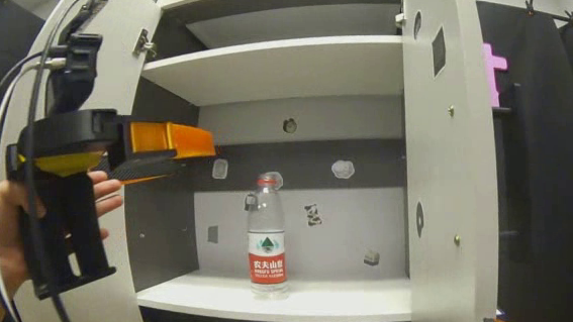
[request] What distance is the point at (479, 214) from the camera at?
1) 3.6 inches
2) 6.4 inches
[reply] 2
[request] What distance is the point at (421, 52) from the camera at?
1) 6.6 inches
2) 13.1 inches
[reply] 2
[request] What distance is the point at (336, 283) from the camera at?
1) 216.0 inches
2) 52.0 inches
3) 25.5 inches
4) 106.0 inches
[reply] 3
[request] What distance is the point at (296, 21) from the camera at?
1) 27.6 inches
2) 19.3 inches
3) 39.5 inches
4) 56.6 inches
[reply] 1
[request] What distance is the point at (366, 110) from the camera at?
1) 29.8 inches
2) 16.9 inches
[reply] 1
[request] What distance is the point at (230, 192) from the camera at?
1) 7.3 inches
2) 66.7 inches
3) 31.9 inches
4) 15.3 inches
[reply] 3
